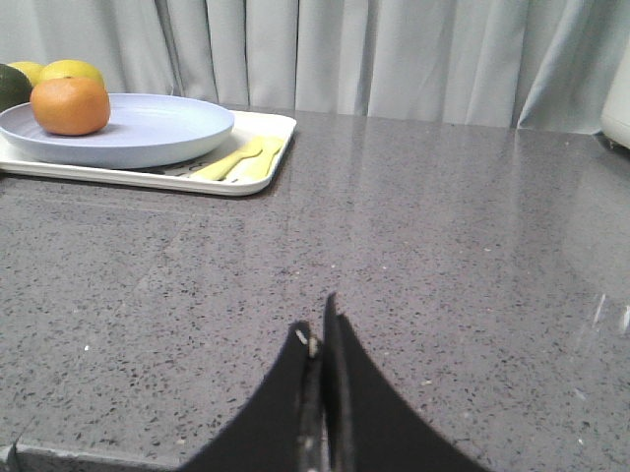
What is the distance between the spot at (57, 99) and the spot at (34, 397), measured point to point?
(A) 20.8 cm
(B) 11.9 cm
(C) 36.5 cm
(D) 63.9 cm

C

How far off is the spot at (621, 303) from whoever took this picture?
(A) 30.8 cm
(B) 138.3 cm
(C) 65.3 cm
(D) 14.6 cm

A

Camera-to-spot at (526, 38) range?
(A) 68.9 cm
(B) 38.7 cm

A

